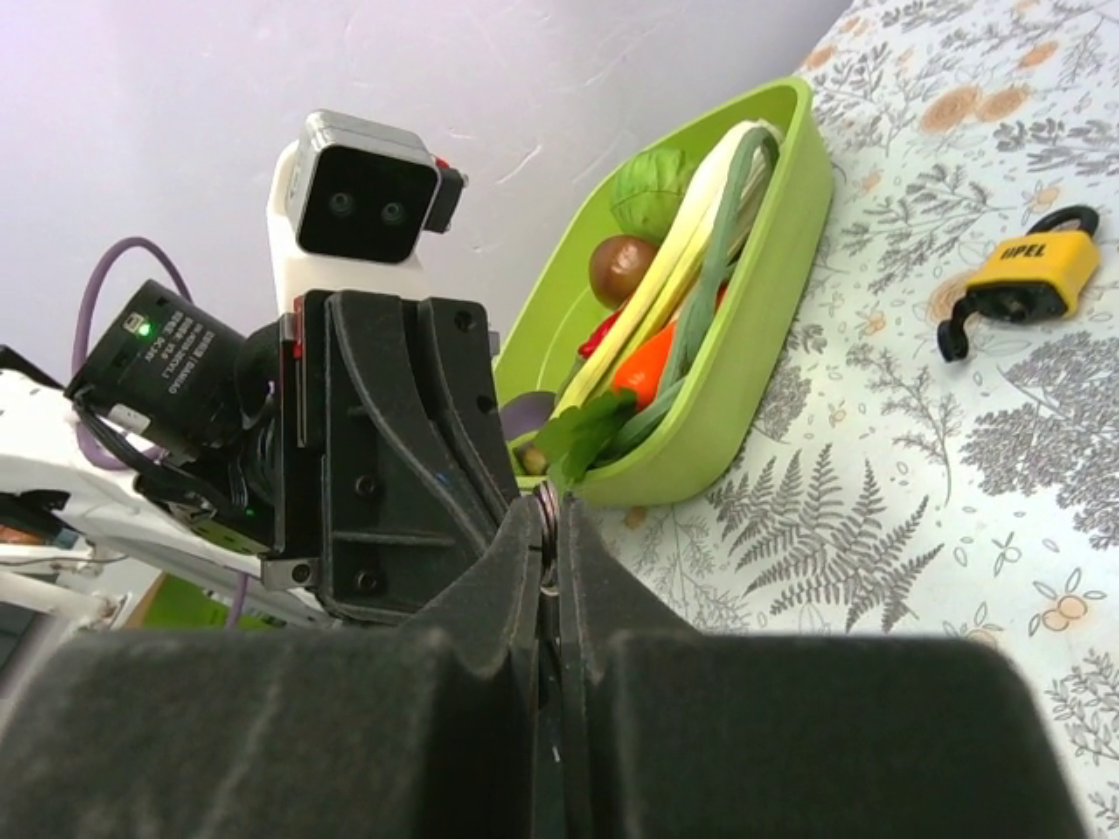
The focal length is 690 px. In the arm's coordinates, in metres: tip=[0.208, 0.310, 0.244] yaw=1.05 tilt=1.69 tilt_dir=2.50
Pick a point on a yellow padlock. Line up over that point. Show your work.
Yellow padlock: at (1035, 275)
Spot straight below the gripper: (998, 809)
Offset right in the picture ≈ 0.127 m
Offset up in the picture ≈ 0.192 m
Picture right, in the arm's axes = (cos(yaw), sin(yaw)) = (cos(1.05), sin(1.05)) = (0.498, 0.867)
Picture up, in the arm's axes = (-sin(yaw), cos(yaw)) = (-0.867, 0.498)
Move = offset right * picture right + offset up * picture up = 0.127 * (0.498, 0.867) + 0.192 * (-0.867, 0.498) = (-0.103, 0.206) m
New position = tip + move = (0.208, 0.310) + (-0.103, 0.206) = (0.105, 0.516) m
Distance to move = sqrt((-0.103)^2 + 0.206^2) = 0.230 m
Already lined up (within 0.02 m)? 0.230 >= 0.02, so no
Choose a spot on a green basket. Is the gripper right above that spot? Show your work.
Green basket: at (693, 446)
Spot straight below the gripper: (998, 809)
Offset right in the picture ≈ -0.062 m
Offset up in the picture ≈ 0.207 m
Picture right, in the arm's axes = (cos(yaw), sin(yaw)) = (cos(1.05), sin(1.05)) = (0.498, 0.867)
Picture up, in the arm's axes = (-sin(yaw), cos(yaw)) = (-0.867, 0.498)
Move = offset right * picture right + offset up * picture up = -0.062 * (0.498, 0.867) + 0.207 * (-0.867, 0.498) = (-0.210, 0.049) m
New position = tip + move = (0.208, 0.310) + (-0.210, 0.049) = (-0.002, 0.359) m
Distance to move = sqrt((-0.210)^2 + 0.049^2) = 0.216 m
Lined up (within 0.02 m)? 0.216 >= 0.02, so no
